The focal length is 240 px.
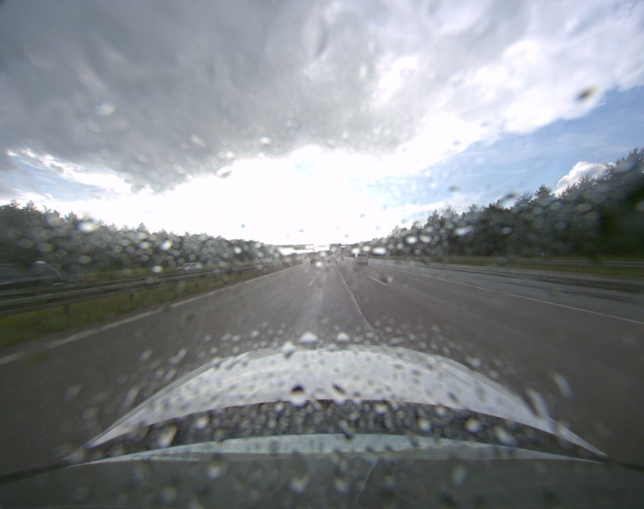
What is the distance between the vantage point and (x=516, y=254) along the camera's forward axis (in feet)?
115

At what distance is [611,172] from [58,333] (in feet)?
115

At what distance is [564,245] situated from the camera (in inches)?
1101

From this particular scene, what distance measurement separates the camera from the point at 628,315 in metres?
5.52

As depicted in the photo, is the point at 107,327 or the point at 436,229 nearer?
the point at 107,327

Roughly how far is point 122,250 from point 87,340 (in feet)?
234

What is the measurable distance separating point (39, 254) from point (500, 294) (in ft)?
210

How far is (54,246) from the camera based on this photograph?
44225 millimetres

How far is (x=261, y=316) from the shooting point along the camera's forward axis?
621cm

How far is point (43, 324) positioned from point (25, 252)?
170ft

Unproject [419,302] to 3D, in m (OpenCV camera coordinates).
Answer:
(2.91, 1.54, 7.57)

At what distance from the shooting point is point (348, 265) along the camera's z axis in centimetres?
3415

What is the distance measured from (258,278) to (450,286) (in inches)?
475

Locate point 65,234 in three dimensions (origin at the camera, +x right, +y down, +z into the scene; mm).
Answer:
(-49504, -3536, 45640)

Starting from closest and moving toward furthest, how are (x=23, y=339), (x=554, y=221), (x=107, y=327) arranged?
1. (x=23, y=339)
2. (x=107, y=327)
3. (x=554, y=221)

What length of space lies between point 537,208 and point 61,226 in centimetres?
7977

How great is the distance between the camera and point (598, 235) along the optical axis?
70.2 feet

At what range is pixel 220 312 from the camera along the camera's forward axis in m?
6.84

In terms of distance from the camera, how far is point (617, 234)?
2008cm

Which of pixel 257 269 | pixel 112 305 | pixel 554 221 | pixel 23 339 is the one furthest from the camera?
pixel 554 221

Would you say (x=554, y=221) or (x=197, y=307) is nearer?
(x=197, y=307)

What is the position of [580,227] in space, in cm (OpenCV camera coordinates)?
(2504, -248, 2379)

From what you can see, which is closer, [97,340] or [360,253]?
[97,340]
